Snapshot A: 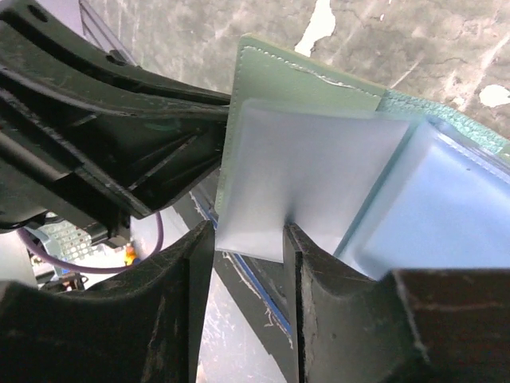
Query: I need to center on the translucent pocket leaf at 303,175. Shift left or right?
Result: From what I can see, right.
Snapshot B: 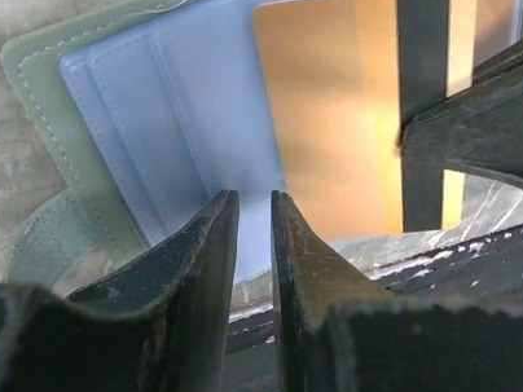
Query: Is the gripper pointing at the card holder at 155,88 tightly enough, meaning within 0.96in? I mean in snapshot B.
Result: No
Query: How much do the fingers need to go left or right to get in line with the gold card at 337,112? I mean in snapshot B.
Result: Close to 0.7in to the right.
